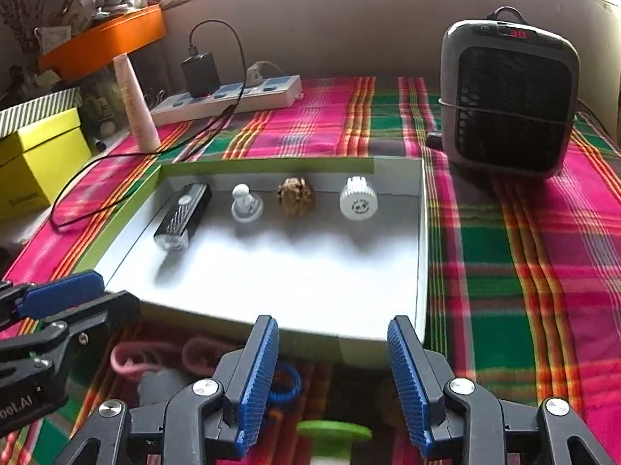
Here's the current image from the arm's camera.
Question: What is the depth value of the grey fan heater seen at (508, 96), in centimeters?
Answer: 20.6 centimeters

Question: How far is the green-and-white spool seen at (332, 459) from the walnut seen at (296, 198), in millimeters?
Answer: 171 millimeters

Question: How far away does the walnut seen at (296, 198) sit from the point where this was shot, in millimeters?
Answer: 234 millimeters

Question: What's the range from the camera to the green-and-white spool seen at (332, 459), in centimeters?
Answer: 12.7 centimeters

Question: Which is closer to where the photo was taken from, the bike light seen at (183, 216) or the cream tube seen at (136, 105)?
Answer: the bike light

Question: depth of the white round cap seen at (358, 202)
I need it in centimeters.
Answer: 22.7 centimeters

